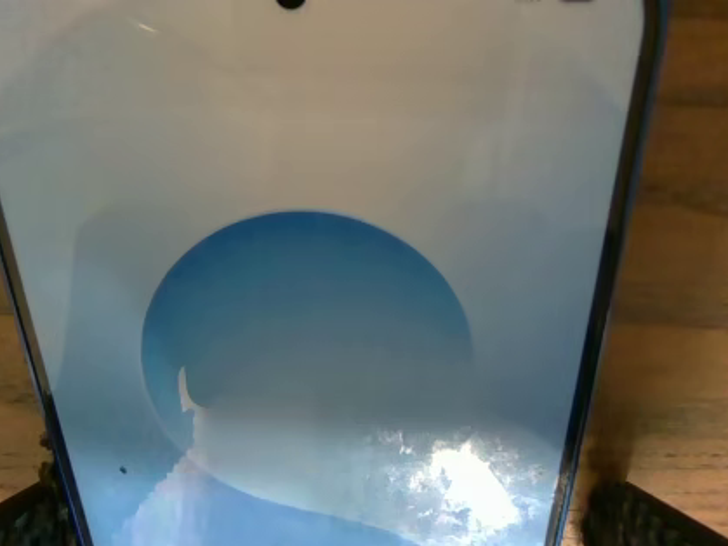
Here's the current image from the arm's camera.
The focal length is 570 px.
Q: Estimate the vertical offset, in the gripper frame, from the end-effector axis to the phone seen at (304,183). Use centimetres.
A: Shift 5.7 centimetres up to line up.
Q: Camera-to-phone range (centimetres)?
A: Approximately 6.4 centimetres.
